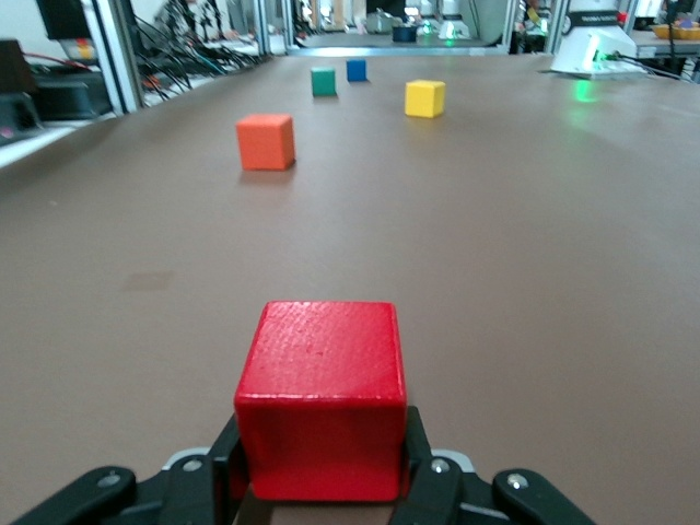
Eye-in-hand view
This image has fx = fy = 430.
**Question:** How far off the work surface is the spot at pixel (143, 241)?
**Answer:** 0 mm

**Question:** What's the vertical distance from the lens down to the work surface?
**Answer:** 145 mm

